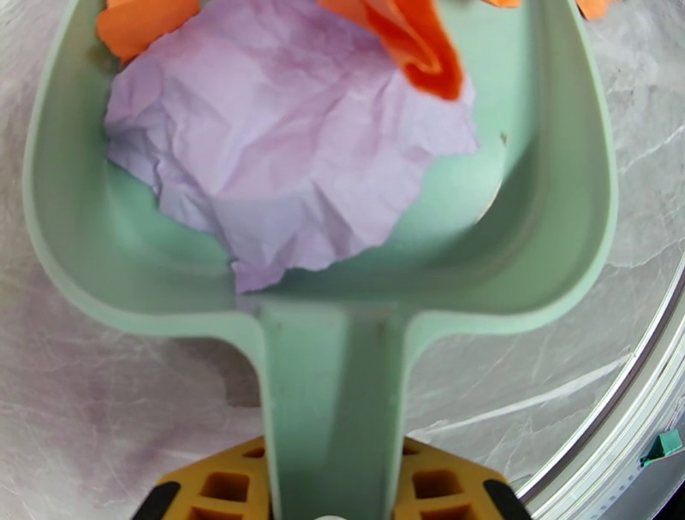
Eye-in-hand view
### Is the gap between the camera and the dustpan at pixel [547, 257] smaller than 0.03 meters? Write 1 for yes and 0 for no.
0

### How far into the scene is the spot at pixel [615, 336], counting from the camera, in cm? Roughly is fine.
I'd say 12 centimeters.

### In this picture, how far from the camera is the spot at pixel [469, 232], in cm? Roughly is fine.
That's 9 centimeters.

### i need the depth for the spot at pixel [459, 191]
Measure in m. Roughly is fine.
That's 0.09 meters.

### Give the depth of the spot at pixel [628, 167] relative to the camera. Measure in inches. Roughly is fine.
About 4 inches.

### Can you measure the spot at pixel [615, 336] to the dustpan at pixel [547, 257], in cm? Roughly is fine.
Looks like 9 centimeters.

